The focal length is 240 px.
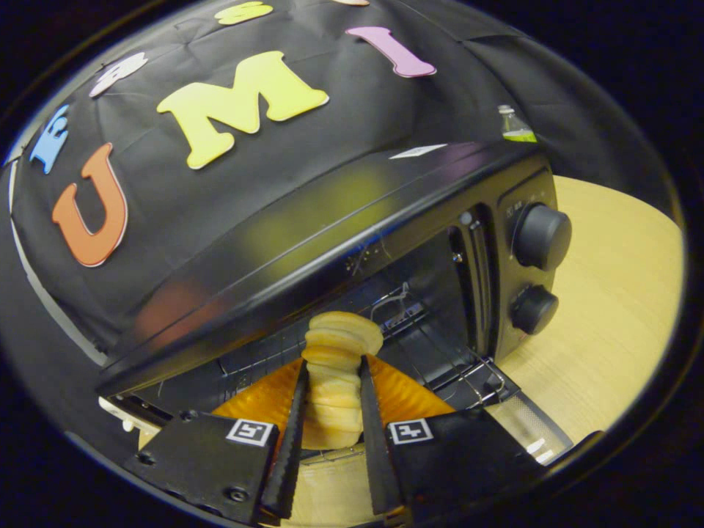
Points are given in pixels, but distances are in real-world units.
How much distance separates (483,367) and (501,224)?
0.137 m

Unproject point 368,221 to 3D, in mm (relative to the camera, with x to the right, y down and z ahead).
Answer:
(6, -17, 82)

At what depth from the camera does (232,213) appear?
0.437 metres

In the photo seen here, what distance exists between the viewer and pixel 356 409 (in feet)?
0.311

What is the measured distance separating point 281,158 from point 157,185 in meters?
0.295

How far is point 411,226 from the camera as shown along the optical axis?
8.1 cm

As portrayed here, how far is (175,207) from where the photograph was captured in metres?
0.399

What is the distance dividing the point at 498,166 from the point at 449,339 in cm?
16.5

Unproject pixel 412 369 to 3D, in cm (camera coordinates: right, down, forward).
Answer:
(5.3, 10.3, 18.2)

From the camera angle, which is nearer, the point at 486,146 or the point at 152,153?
the point at 486,146

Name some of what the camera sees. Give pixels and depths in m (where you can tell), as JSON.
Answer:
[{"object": "orange corrugated tray", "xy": [406, 392], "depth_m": 0.090}, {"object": "small bottle", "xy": [515, 125]}, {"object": "food", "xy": [335, 381], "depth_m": 0.108}]

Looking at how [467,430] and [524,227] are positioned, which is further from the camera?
[524,227]

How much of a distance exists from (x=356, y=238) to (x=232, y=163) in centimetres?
47.4

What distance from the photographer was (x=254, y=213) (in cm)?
44.9

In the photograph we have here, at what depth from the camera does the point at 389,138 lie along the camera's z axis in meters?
0.469

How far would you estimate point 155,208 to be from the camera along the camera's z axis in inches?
15.09

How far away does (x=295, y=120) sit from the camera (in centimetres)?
41.4

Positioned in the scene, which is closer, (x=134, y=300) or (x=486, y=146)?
(x=486, y=146)
